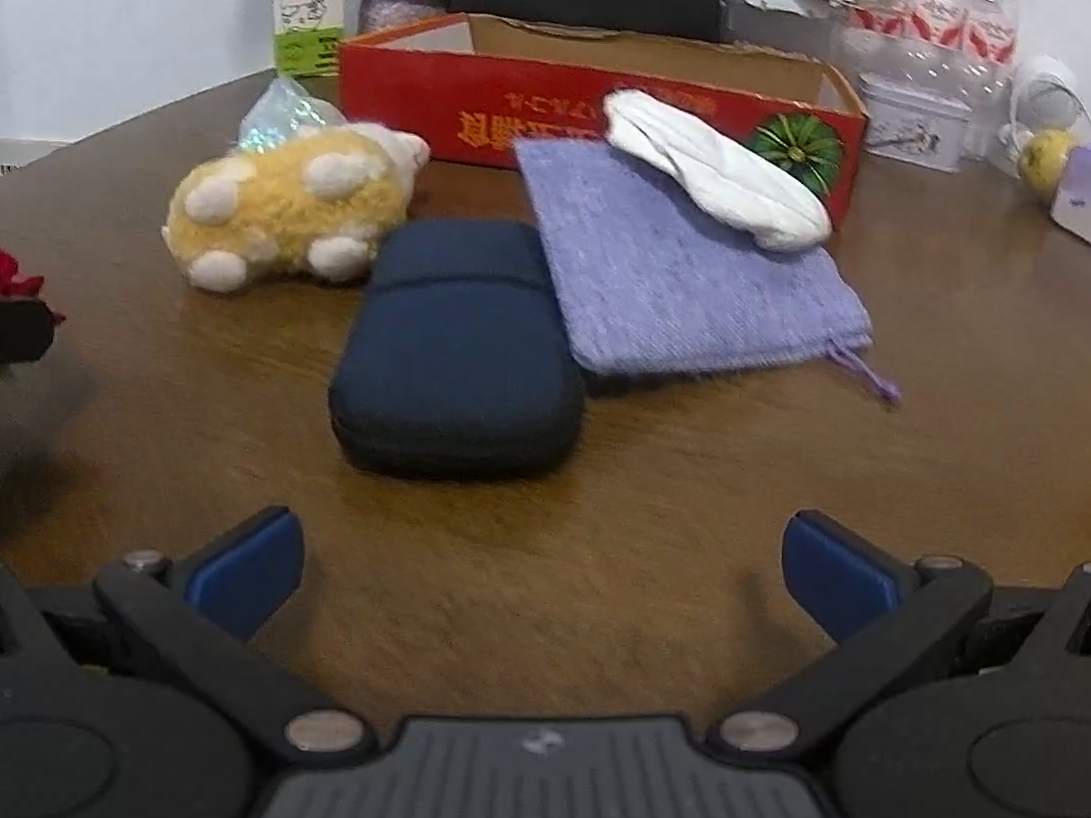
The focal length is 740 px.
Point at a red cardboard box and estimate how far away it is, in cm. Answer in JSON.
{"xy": [474, 82], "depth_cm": 42.3}
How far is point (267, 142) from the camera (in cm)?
36.2
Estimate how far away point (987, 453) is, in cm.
23.5
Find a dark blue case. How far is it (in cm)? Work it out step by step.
Pixel: (457, 379)
Opposite edges: (346, 349), (568, 349)
Apparent span = 568 - 346 = 222 px
True span ~ 6.6 cm
Depth = focal length * true span / apparent span = 740 * 6.6 / 222 = 22.0 cm
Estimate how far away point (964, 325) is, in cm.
32.2
